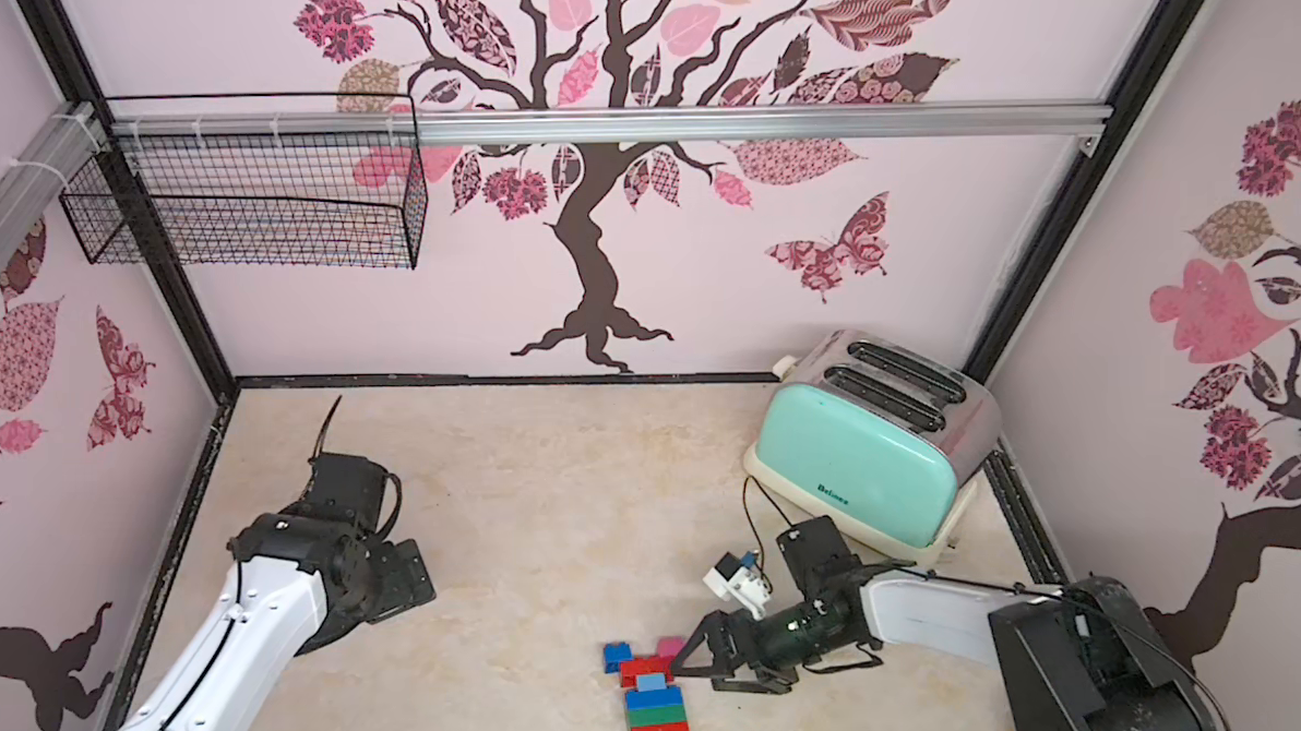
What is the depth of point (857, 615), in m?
0.71
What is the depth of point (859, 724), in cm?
89.9
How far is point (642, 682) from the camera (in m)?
0.89
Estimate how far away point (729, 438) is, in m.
1.17
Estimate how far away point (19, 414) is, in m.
0.81
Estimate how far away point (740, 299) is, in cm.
119.8
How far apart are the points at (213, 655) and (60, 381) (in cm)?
53.2
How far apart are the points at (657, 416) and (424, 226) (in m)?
0.45
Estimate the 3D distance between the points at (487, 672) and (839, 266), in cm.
75.7
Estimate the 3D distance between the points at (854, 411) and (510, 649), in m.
0.50
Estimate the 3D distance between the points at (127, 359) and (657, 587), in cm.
74.1
